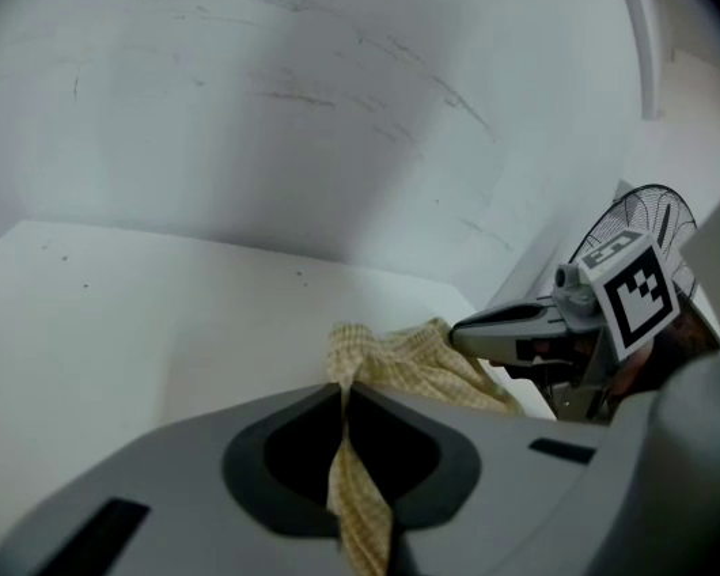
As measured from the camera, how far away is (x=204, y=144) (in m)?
0.155

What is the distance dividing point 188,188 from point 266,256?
5.06 inches

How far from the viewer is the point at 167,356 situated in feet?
0.373

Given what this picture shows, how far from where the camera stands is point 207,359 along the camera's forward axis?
0.130m

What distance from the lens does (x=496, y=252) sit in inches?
18.74

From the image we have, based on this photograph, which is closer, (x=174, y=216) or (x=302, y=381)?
(x=302, y=381)

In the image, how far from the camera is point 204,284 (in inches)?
6.92

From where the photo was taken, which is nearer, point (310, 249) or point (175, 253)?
point (175, 253)

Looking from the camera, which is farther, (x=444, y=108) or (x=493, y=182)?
(x=493, y=182)

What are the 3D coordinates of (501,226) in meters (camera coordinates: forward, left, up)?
(0.420, -0.331, 0.141)

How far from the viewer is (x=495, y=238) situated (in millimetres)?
439

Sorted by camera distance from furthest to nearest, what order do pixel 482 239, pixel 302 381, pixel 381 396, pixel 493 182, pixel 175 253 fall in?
1. pixel 482 239
2. pixel 493 182
3. pixel 175 253
4. pixel 302 381
5. pixel 381 396

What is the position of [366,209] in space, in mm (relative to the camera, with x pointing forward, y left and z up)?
(282, -10, 112)

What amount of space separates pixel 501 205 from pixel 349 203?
0.340 meters

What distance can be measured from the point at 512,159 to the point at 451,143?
16.8cm

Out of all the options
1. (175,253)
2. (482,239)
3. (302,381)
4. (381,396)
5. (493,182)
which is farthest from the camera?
(482,239)

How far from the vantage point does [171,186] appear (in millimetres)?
164

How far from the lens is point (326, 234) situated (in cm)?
28.5

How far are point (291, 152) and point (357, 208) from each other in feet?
0.377

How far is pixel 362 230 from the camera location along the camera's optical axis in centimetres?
30.2

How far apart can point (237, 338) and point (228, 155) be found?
19.5 cm

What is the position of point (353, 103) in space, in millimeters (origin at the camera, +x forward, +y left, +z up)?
(187, 3, 210)

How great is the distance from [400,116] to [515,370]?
32.0cm
